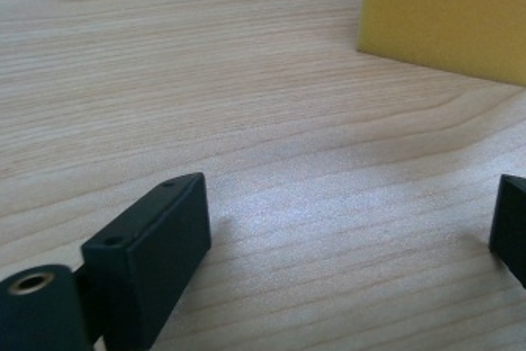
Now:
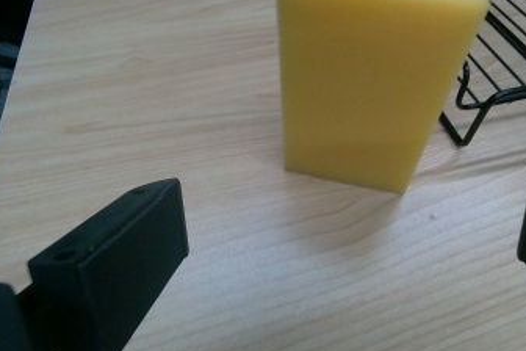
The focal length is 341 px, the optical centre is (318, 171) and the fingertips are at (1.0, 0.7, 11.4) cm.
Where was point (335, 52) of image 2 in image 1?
out of view
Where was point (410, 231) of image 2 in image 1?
out of view
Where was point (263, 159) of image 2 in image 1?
[326, 36]
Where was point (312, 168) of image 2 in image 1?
[397, 52]
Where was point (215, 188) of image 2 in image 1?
[261, 71]
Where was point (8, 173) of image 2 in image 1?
out of view
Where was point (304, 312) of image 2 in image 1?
[396, 239]
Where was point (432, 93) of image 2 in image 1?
out of view
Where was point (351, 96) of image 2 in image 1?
out of view
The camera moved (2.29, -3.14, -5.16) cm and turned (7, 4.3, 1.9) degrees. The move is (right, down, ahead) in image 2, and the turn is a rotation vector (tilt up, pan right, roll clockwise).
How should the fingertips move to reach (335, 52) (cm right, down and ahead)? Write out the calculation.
In image 1: out of view, so can't triangulate
Depth ≈ 12.7 cm
Right of the camera = (x − centre x) × depth ÷ focal length = (335 − 318) × 12.7 ÷ 341 = 0.6 cm
Down from the camera = (y − centre y) × depth ÷ focal length = (52 − 171) × 12.7 ÷ 341 = -4.4 cm
Offset = (right, down, depth) − fingertips = (0.6, -4.4, 12.7) − (1.0, 0.7, 11.4) = (-0.4, -5.1, 1.3) cm
Between the fingers? no
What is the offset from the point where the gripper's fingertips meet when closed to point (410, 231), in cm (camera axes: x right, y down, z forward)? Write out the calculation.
In image 1: out of view, so can't triangulate
Depth ≈ 17.8 cm
Right of the camera = (x − centre x) × depth ÷ focal length = (410 − 318) × 17.8 ÷ 341 = 4.8 cm
Down from the camera = (y − centre y) × depth ÷ focal length = (231 − 171) × 17.8 ÷ 341 = 3.1 cm
Offset = (right, down, depth) − fingertips = (4.8, 3.1, 17.8) − (1.0, 0.7, 11.4) = (3.8, 2.4, 6.4) cm
Between the fingers? no
